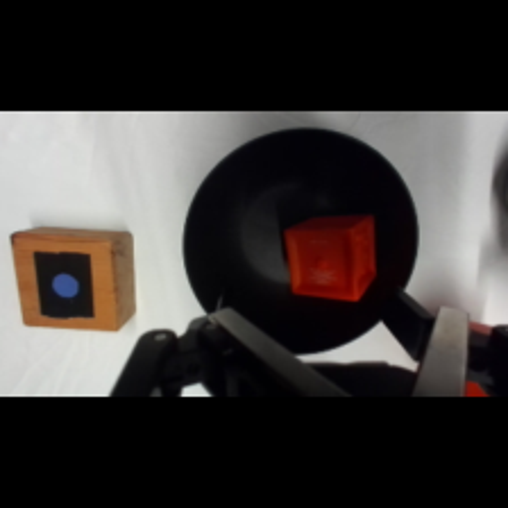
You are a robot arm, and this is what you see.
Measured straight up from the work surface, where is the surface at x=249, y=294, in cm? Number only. 1.8
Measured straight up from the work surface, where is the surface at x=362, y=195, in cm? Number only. 2.2
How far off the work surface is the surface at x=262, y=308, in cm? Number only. 2.3
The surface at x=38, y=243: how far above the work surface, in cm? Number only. 3.7
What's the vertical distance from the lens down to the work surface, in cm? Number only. 26.5
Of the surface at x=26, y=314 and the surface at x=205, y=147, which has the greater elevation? surface at x=26, y=314
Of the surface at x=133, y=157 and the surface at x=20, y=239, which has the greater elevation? surface at x=20, y=239
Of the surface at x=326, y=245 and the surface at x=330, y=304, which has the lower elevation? surface at x=330, y=304
